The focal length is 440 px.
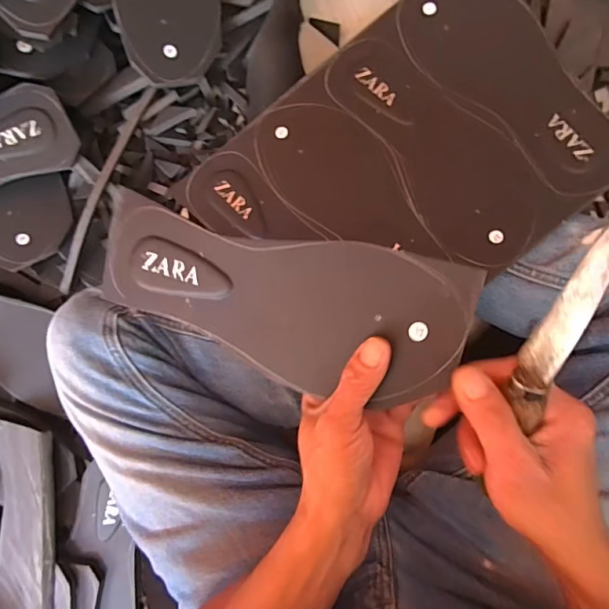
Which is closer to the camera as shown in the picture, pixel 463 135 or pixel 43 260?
pixel 463 135

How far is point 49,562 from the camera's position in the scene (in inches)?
18.70

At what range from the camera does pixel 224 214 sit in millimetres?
416

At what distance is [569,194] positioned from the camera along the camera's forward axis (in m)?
0.361

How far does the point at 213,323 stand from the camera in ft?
1.008

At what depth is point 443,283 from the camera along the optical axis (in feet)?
0.830

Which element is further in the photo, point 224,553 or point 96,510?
point 96,510

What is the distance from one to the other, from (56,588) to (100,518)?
8.3 cm

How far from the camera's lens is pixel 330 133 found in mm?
411

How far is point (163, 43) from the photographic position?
1.384ft

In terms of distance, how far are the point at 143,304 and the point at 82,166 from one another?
0.216 meters

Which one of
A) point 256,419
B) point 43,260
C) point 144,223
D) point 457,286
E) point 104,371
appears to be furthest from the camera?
point 43,260

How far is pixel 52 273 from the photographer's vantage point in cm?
46.7

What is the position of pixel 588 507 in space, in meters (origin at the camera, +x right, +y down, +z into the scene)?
(0.150, 0.107, 0.231)

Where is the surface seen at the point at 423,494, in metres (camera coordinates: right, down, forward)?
(0.102, 0.163, 0.377)

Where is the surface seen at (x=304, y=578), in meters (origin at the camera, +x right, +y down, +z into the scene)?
(0.000, 0.169, 0.269)

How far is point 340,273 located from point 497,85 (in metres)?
0.256

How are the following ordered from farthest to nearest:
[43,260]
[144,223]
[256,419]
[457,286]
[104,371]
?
[43,260] → [256,419] → [104,371] → [144,223] → [457,286]

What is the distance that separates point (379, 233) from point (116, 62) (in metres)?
0.331

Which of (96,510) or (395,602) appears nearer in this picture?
(395,602)

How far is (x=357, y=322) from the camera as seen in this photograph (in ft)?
0.898

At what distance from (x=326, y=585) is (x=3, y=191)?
1.510 ft

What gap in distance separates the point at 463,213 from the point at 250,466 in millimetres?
285
